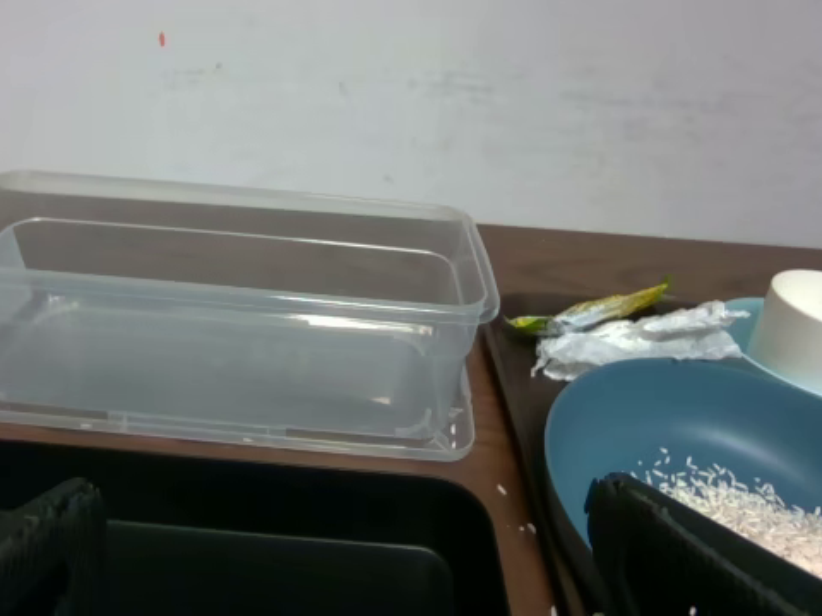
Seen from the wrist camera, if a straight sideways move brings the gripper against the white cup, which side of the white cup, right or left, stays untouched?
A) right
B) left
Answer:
A
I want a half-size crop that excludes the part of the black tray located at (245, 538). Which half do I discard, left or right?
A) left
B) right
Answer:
A
